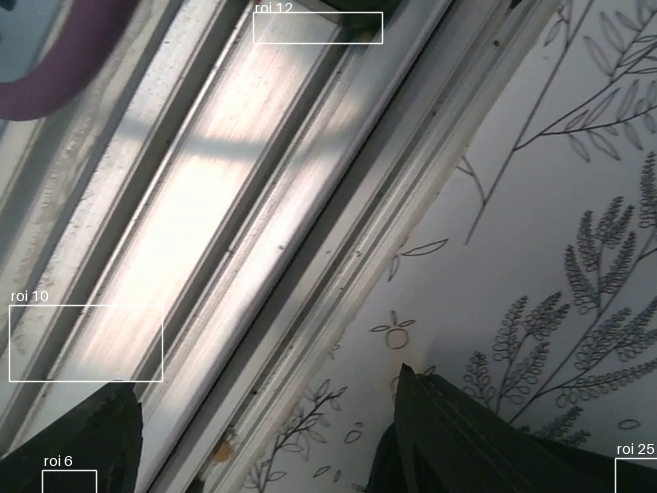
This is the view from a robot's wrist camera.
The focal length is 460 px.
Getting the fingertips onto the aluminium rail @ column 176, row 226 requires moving twenty-nine millimetres left, twenty millimetres up and forty-six millimetres forward.
